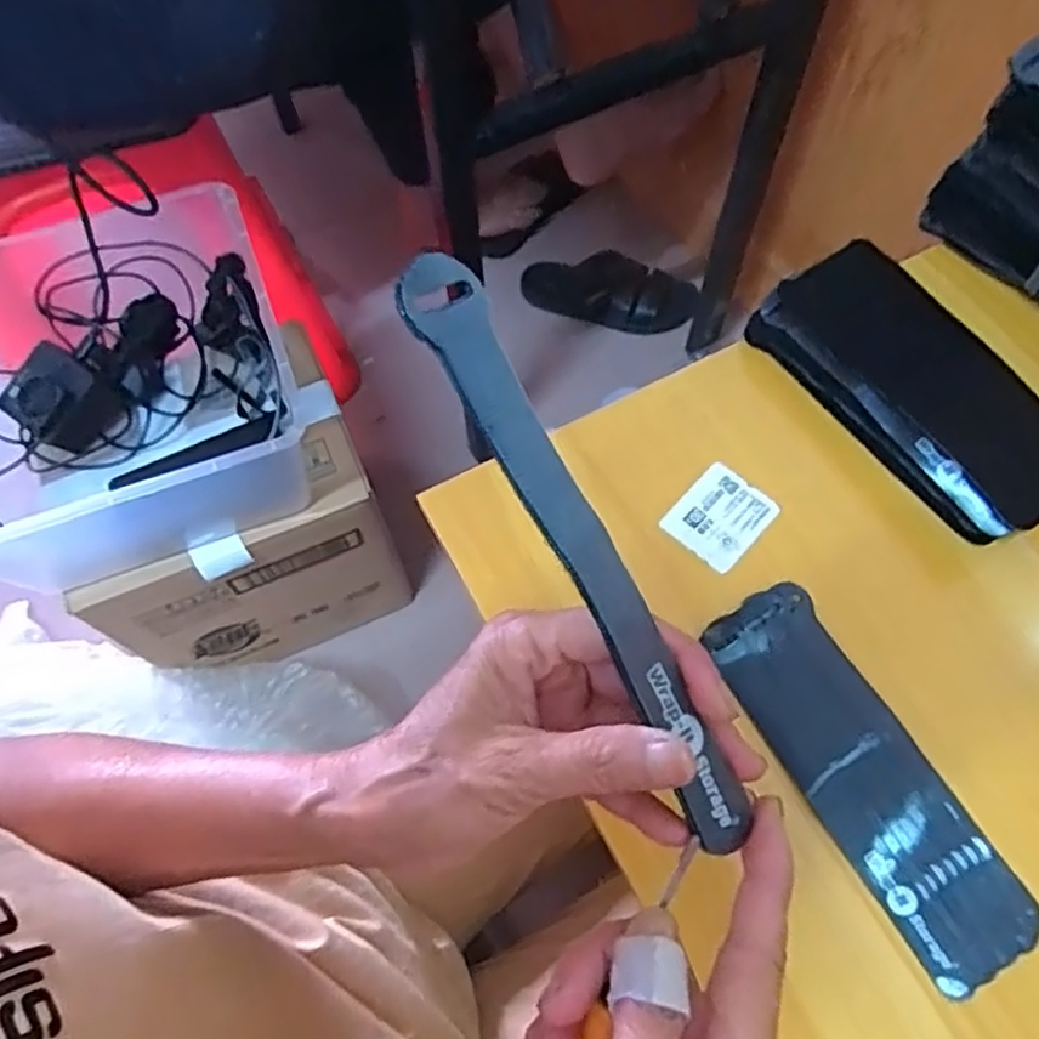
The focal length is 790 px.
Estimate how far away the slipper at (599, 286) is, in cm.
117.1
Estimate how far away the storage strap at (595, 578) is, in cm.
23.5
